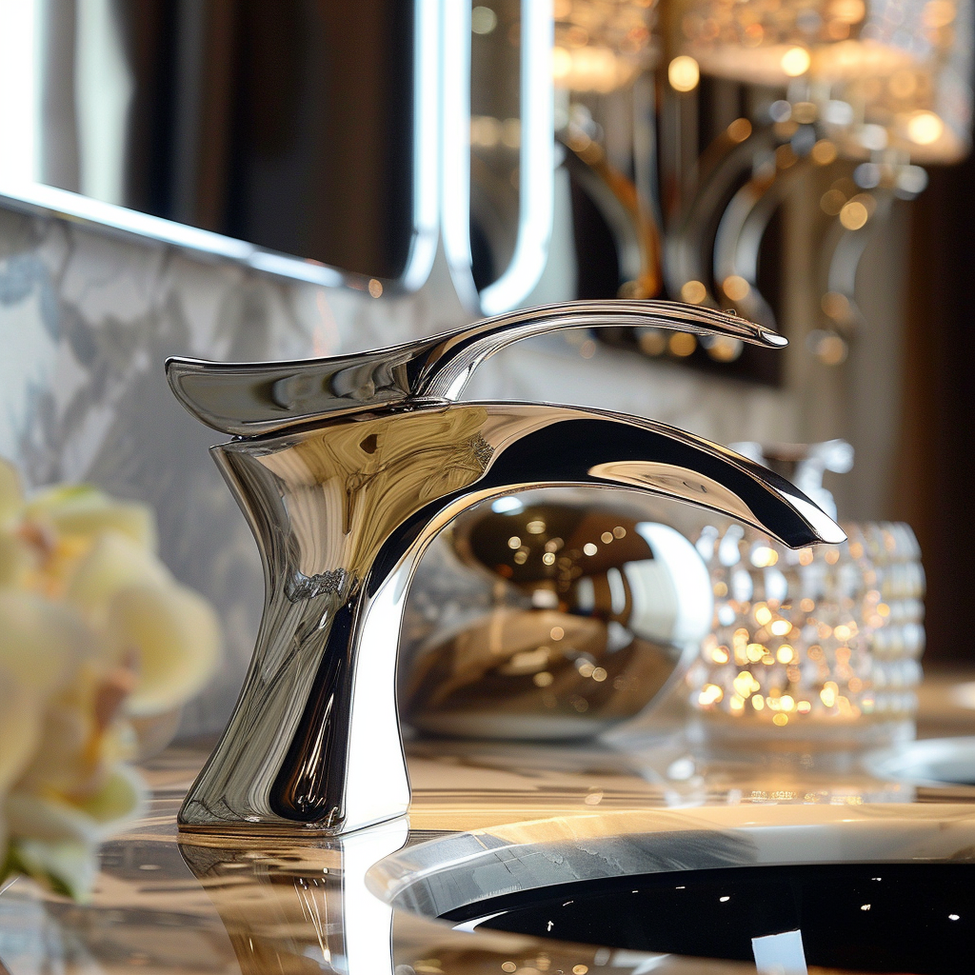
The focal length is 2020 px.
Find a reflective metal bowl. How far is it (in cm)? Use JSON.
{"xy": [559, 620], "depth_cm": 86.3}
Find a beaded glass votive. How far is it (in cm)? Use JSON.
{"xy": [812, 638], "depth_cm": 89.5}
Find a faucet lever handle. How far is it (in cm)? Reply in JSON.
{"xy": [409, 364], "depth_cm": 65.6}
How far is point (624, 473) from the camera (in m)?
0.646
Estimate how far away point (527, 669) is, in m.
0.861
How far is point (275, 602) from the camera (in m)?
0.677
